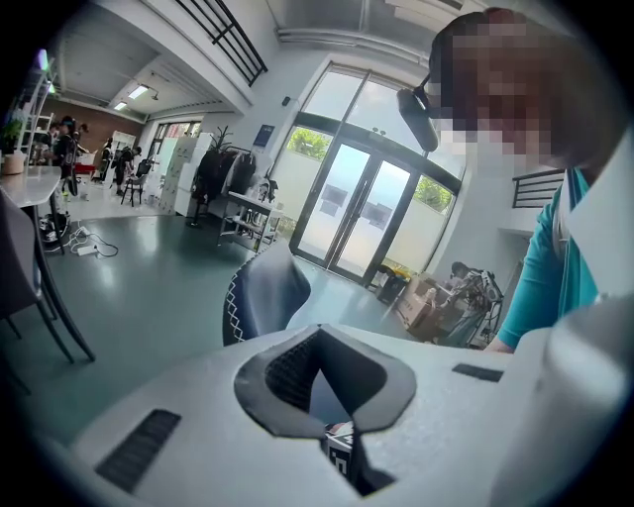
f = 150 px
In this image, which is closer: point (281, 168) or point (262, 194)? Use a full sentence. The nearer to the camera, of point (281, 168) and point (262, 194), is point (262, 194).
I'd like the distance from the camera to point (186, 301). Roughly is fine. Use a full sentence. The photo places point (186, 301) at a depth of 0.9 metres.
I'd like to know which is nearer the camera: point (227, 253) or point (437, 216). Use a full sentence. Comparing how far point (227, 253) and point (437, 216) are from the camera, the nearer is point (227, 253).
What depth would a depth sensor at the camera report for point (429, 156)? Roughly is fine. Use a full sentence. By my estimate, point (429, 156) is 2.3 metres from the camera.
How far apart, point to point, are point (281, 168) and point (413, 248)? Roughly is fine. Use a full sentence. The straight-line distance between point (281, 168) and point (413, 248) is 3.1 metres.
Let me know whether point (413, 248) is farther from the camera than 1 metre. Yes
